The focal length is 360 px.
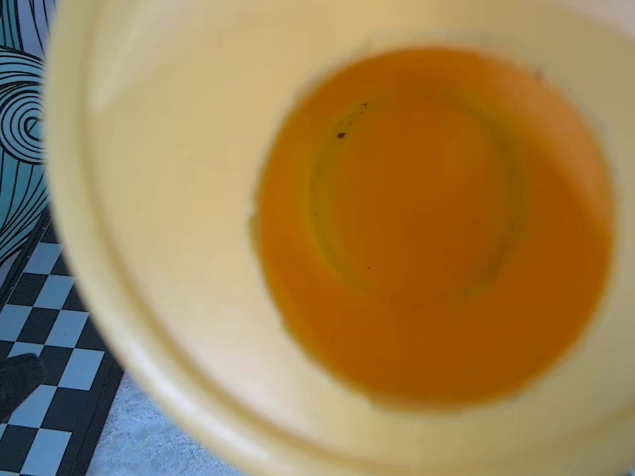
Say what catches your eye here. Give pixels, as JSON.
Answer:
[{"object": "yellow can", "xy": [436, 227]}]

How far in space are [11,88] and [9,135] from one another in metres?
0.053

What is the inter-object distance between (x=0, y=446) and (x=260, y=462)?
50.9 cm

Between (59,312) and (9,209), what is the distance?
160 millimetres

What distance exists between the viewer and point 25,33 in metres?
0.494

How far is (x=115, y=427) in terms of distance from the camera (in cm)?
44.8

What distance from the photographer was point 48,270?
0.513m

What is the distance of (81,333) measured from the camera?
1.557 feet

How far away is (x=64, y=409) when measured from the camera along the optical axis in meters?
0.447

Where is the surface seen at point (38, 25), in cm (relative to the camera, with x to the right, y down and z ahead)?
(-32.1, -23.8, 49.9)

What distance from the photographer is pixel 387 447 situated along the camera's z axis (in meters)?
0.059

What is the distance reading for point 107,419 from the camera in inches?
17.84

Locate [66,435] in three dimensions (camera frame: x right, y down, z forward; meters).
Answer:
(-0.237, 0.179, 0.437)

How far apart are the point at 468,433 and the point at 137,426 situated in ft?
1.517

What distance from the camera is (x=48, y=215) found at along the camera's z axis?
542 mm
